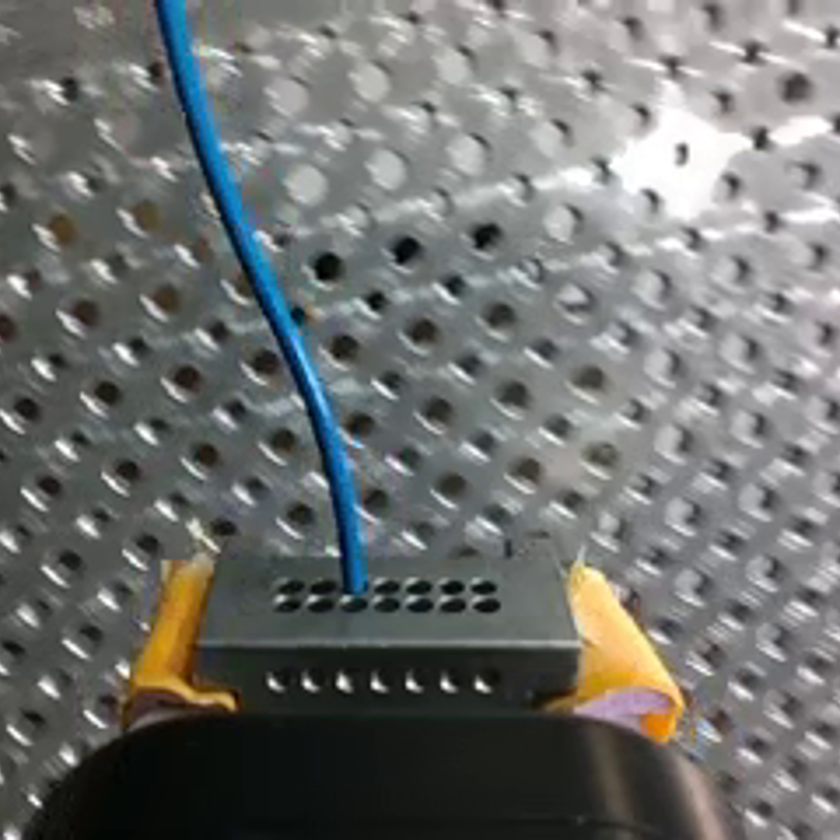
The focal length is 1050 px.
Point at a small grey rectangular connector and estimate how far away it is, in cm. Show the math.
Location: (456, 635)
Edges: (199, 641), (573, 623)
Size in pixels = √((573 − 199)² + (641 − 623)²) = 374 px
Physical size ≈ 4.0 cm
Depth = focal length × physical size / size in pixels = 1050 × 4.0 / 374 = 11.2 cm
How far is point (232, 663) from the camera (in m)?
0.113
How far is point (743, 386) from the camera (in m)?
0.270
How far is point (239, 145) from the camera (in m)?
0.247
